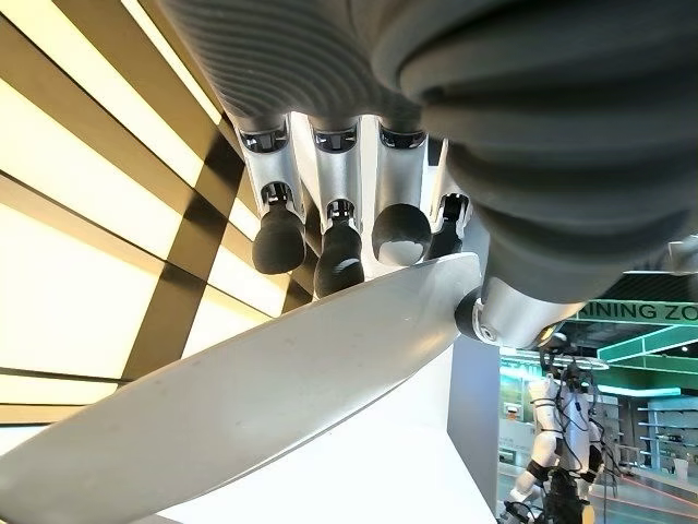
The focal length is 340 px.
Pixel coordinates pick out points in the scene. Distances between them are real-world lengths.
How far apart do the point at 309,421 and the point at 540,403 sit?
112.5cm

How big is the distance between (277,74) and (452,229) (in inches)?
3.41

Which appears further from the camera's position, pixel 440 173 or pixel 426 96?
pixel 440 173

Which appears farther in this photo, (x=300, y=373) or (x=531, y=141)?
(x=300, y=373)

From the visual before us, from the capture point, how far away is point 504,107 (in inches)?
1.96

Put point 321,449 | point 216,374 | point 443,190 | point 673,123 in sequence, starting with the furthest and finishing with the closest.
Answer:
point 321,449
point 443,190
point 216,374
point 673,123

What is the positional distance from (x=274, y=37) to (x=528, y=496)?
3.876 ft

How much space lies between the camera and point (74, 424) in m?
0.072

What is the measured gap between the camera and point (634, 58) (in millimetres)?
41

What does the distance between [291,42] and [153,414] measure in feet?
0.261

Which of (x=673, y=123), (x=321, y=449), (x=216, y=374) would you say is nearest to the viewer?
(x=673, y=123)

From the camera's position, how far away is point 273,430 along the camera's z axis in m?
0.085

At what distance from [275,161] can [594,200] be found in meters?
0.101

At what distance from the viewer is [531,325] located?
89 mm

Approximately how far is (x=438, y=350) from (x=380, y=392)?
1.04 inches

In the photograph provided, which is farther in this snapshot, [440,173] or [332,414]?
[440,173]

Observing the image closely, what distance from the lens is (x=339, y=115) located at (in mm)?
91

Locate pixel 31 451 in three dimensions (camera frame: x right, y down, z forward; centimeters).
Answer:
(-6.7, 3.5, 7.0)

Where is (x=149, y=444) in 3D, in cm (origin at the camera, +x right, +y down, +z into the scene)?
(-4.6, 3.5, 7.5)

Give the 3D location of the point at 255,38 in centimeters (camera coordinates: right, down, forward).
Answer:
(-1.9, -4.4, 6.1)

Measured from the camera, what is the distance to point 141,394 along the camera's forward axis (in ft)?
0.246

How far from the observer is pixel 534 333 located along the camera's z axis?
9.3 centimetres

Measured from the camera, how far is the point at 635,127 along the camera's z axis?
44mm
